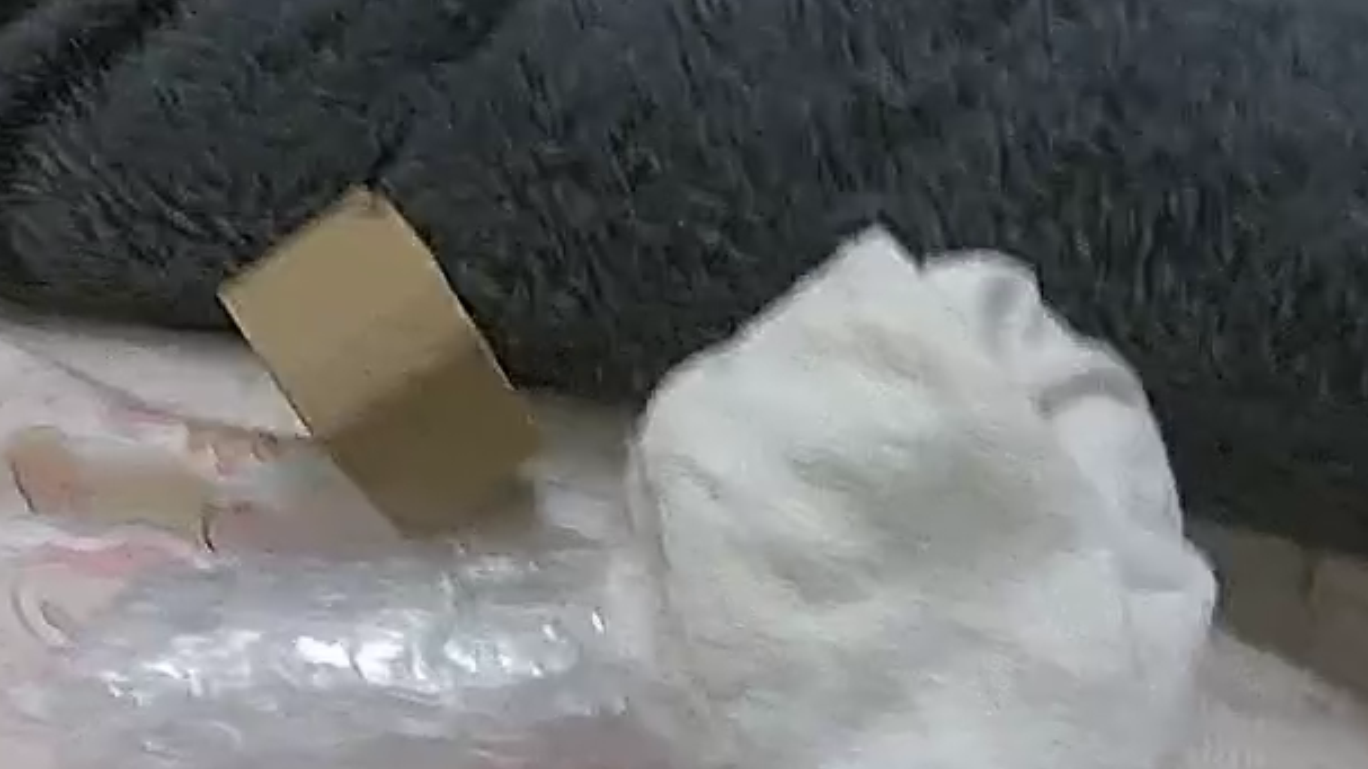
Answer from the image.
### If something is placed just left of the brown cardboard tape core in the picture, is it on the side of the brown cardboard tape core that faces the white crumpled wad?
No.

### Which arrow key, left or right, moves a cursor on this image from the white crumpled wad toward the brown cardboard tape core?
Left.

